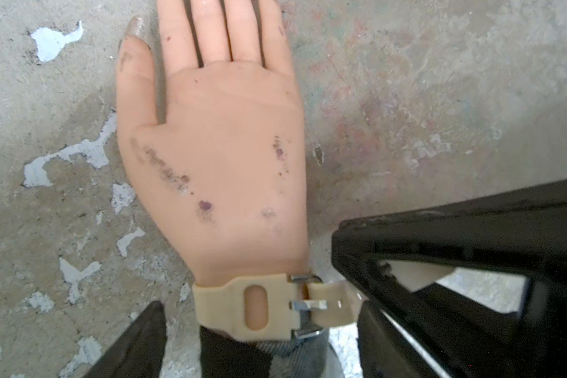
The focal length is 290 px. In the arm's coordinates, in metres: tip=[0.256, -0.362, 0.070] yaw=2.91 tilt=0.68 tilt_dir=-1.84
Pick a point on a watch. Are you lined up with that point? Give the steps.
Watch: pixel (258, 306)
Going straight down, the gripper lands at: (264, 311)
Error right in the image: about -0.002 m
Error up in the image: about 0.001 m
Image right, in the arm's axes = (cos(yaw), sin(yaw)) = (cos(2.91), sin(2.91)) = (-0.973, 0.230)
Image up, in the arm's axes = (-sin(yaw), cos(yaw)) = (-0.230, -0.973)
Move = error right * image right + error up * image up = -0.002 * (-0.973, 0.230) + 0.001 * (-0.230, -0.973) = (0.002, -0.001) m
Goal = tip + move = (0.256, -0.362) + (0.002, -0.001) = (0.258, -0.363) m
Distance to move = sqrt(0.002^2 + (-0.001)^2) = 0.002 m
Lined up (within 0.02 m)? 0.002 < 0.02, so yes
